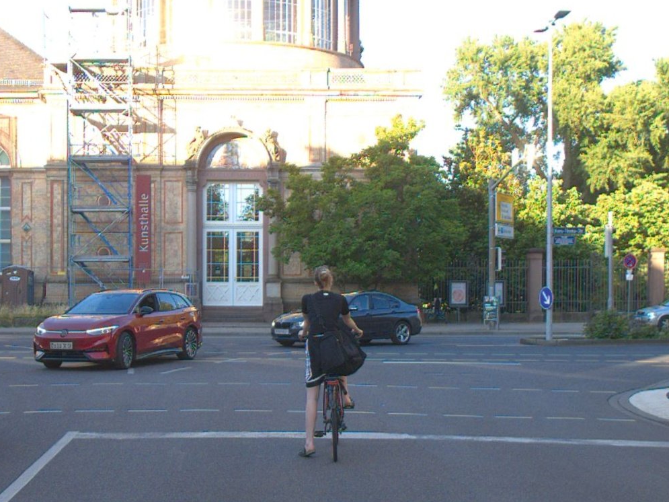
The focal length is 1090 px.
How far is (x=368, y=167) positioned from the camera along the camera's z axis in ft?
152

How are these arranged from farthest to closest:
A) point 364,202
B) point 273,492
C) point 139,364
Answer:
point 364,202 > point 139,364 > point 273,492

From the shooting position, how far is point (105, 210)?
45.0 meters

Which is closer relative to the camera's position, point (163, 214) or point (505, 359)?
point (505, 359)

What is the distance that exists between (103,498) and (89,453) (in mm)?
2288

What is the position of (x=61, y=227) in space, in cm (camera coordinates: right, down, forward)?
(-1191, -98, 4685)

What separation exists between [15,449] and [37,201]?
3873 centimetres

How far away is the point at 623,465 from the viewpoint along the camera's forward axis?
33.5 feet

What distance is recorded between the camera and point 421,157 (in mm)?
47319

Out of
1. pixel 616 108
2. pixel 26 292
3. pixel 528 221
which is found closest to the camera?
pixel 26 292

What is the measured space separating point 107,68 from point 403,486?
41.3 meters

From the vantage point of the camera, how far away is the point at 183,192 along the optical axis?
4742 centimetres

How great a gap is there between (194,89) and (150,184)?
224 inches

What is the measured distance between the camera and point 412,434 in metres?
12.0

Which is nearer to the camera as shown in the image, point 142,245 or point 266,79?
point 142,245

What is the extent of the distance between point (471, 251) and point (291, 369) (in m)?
31.1

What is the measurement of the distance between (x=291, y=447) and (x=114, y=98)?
126 ft

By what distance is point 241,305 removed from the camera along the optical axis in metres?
47.8

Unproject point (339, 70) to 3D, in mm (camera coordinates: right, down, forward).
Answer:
(237, -8227, 52396)

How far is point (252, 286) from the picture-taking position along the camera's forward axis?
157 feet

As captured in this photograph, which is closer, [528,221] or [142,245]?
[142,245]

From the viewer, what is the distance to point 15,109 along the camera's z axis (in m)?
47.8

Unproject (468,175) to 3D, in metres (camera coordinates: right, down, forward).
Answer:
(6.35, -3.40, 52.25)
